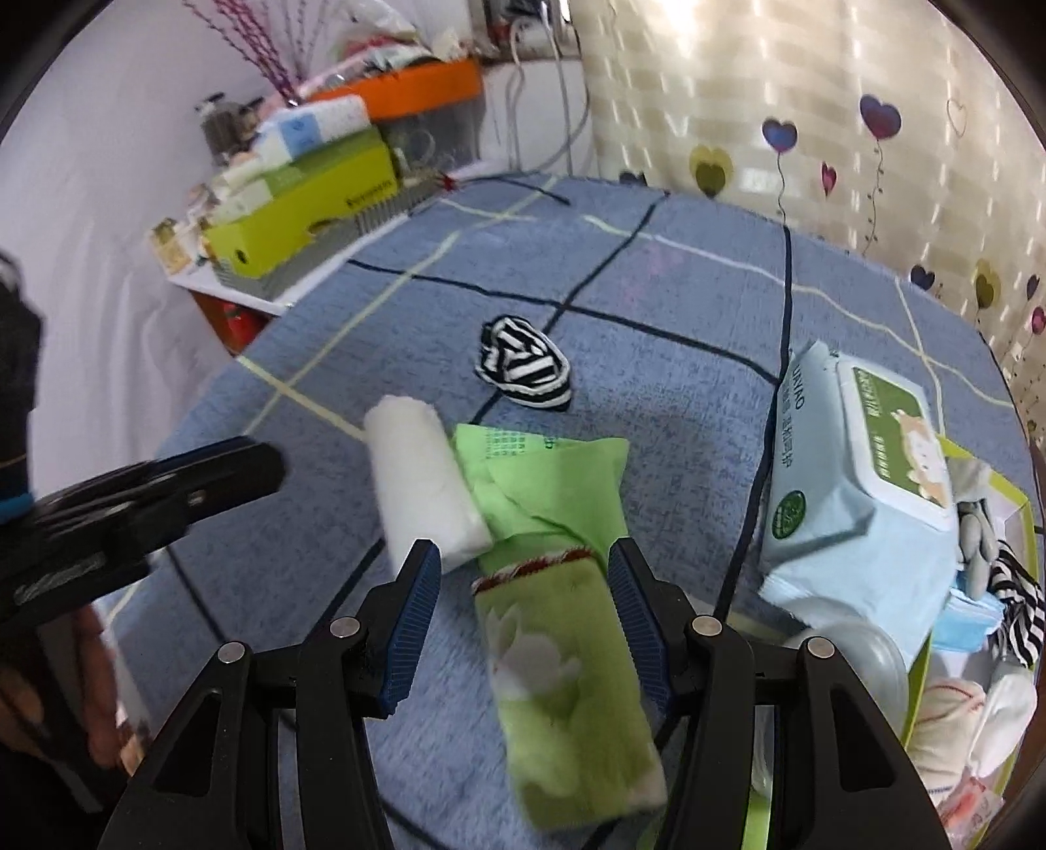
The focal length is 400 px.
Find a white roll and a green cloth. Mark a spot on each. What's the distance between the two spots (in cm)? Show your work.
White roll: at (419, 485), depth ≈ 18.9 cm
Green cloth: at (582, 760), depth ≈ 10.6 cm
Offset across the image ≈ 11.4 cm
Depth offset = 18.9 - 10.6 = 8.3 cm
Distance = sqrt(offset across the image^2 + depth offset^2) = sqrt(11.4^2 + 8.3^2) = 14.1 cm
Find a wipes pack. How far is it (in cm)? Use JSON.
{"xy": [862, 526], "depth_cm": 10.7}
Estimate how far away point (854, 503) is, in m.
0.113
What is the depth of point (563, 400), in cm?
22.2
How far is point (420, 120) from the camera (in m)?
0.473
